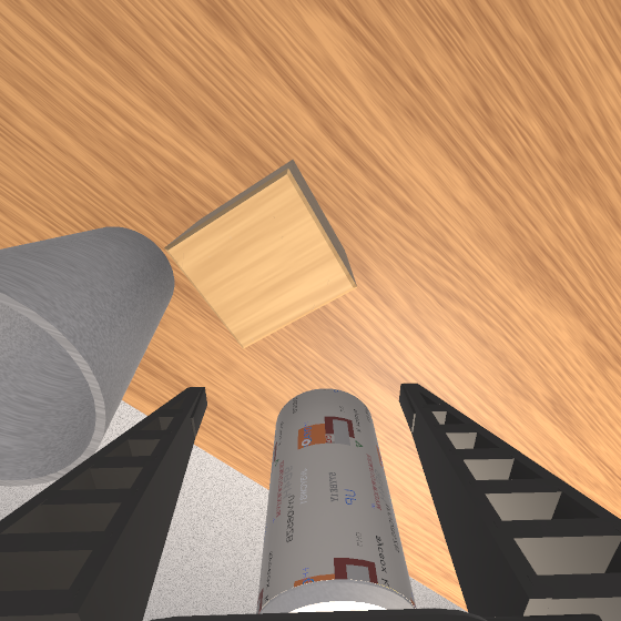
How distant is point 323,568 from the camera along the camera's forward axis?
5.49 inches

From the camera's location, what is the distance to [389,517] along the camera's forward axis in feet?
0.564

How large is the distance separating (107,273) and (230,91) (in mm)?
100

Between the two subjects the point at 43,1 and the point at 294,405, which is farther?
the point at 294,405

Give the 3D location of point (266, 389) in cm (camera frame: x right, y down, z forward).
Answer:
(-2.9, 5.2, 24.2)

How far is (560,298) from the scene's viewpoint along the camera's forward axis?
0.710ft

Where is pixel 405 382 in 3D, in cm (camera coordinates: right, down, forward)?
(6.2, 4.7, 24.1)

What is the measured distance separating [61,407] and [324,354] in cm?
13.7

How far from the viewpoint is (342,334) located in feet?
0.738

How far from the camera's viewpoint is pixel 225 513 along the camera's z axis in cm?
132.6

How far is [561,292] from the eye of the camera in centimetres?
21.5

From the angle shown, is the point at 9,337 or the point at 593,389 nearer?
the point at 9,337

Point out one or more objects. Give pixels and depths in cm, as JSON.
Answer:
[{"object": "block", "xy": [265, 256], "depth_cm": 14.5}, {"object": "cup", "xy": [93, 322], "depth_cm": 11.9}, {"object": "can", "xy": [329, 513], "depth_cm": 15.9}]

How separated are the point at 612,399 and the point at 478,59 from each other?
0.759 ft

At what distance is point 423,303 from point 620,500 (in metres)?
0.250

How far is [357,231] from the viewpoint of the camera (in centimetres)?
19.8

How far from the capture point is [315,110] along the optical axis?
0.568 ft

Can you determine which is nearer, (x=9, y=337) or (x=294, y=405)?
(x=9, y=337)
